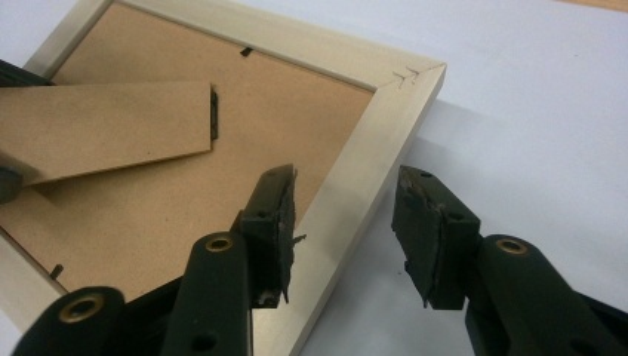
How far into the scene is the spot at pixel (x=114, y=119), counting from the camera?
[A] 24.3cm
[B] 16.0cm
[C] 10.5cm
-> B
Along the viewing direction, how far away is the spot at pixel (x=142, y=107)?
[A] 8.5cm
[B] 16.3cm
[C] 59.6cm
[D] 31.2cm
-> B
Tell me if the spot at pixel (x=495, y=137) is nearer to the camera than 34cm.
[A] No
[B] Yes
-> B
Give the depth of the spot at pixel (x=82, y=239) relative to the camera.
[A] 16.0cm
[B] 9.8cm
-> A
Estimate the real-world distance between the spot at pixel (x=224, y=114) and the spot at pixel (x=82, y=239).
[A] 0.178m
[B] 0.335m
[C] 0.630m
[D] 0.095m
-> D
